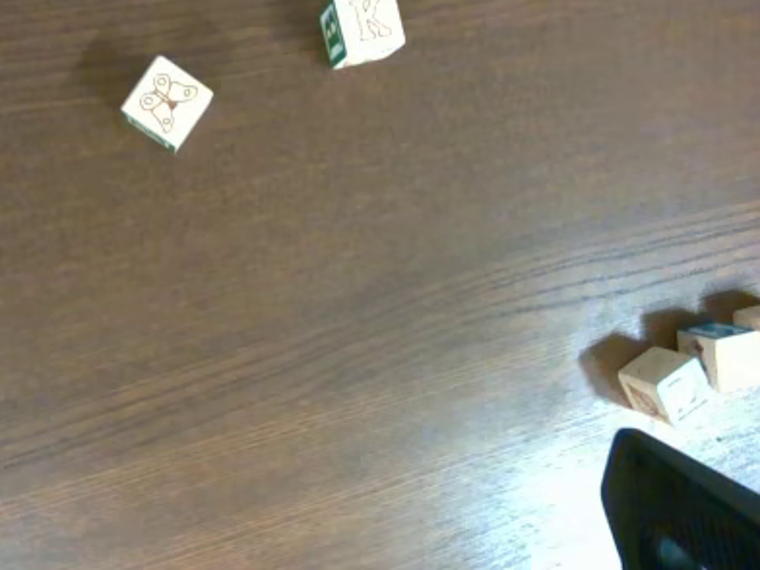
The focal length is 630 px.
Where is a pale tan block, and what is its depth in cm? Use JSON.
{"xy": [662, 379], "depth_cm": 34.5}
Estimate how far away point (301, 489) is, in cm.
33.4
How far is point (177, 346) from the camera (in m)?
0.318
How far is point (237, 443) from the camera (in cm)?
32.6
